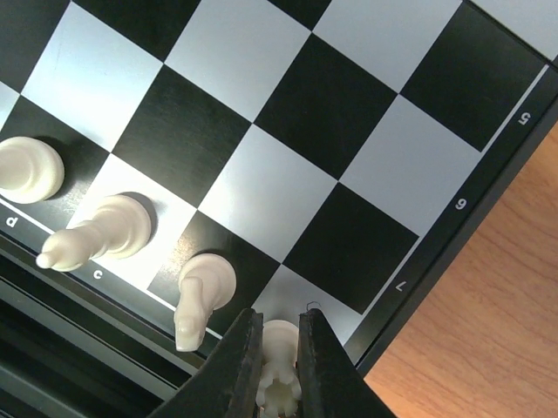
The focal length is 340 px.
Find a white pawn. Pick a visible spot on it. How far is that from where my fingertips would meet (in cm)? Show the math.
Where the fingertips would meet: at (283, 329), depth: about 9.5 cm
White pawn: at (31, 167), depth: about 9.5 cm
Ahead = object depth - fingertip depth = 9.5 - 9.5 = 0.0 cm
Right of the fingertips: about -7.1 cm
Down from the fingertips: about -4.5 cm
Total distance = sqrt(ahead^2 + right^2 + down^2) = sqrt(0.0^2 + (-7.1)^2 + (-4.5)^2) = 8.4 cm
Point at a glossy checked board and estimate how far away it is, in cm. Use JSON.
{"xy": [312, 141], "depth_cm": 10.4}
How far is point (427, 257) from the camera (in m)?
0.109
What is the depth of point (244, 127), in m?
0.103
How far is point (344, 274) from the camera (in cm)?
10.9
